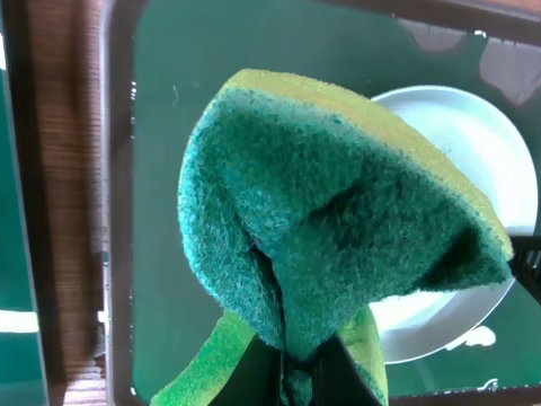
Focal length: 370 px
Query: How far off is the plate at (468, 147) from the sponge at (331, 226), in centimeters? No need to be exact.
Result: 21 cm
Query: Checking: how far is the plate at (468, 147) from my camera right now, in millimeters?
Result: 233 mm
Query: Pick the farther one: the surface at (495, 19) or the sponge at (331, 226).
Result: the surface at (495, 19)
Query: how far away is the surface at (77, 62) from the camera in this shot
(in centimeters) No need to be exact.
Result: 19 cm
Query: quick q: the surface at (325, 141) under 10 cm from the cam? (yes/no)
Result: yes
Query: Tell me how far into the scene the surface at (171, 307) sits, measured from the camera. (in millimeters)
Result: 233 mm
